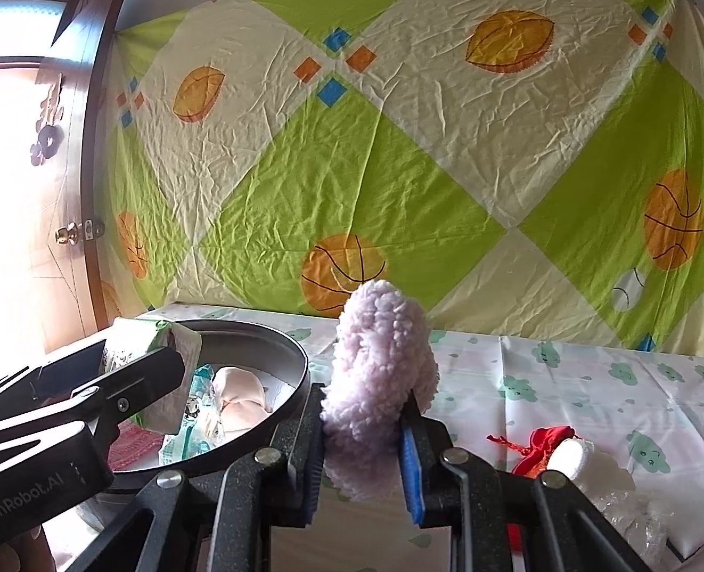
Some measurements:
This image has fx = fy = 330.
Operator: Looking from the camera, how much further away is the red pouch at (541, 440) than the fluffy pink plush at (381, 363), in m? Number only.
Robot: 0.111
Operator: How far do you reckon the red pouch at (541, 440) is from the spot at pixel (378, 249), in m? Number only.
Robot: 0.342
Operator: Quick one: depth of the cloud-print sheet at (621, 384), in m? Number only.
Robot: 0.292
Operator: Tell me whether the spot at pixel (187, 443) is closer to the camera than the spot at pixel (378, 249). (Y/N)
Robot: Y
Operator: i need the depth for the spot at pixel (265, 219)
(Unit: m) Number only.
Robot: 0.527
Operator: Can you tell how far the spot at pixel (171, 388) is from the camera, in m? Number only.
Robot: 0.117
